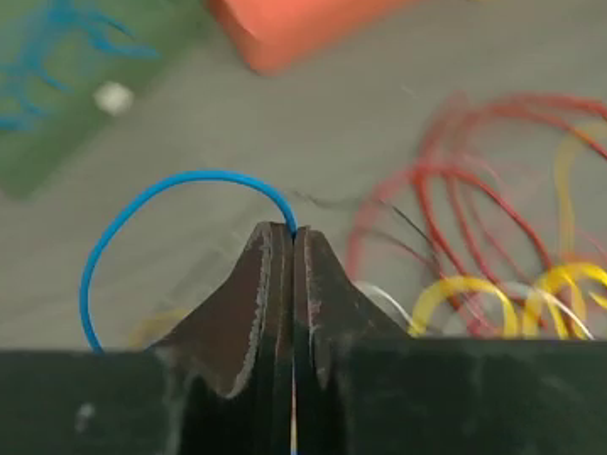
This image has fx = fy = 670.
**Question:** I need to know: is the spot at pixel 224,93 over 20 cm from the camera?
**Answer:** yes

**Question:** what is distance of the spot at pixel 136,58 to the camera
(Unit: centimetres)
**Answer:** 42.3 cm

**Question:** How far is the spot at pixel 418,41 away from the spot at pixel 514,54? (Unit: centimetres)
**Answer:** 7.6 cm

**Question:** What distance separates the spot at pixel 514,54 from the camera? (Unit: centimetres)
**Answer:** 50.1 cm

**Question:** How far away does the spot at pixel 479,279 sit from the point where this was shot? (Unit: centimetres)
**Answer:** 45.6 cm

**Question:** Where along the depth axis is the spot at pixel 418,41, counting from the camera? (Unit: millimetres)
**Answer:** 498 mm

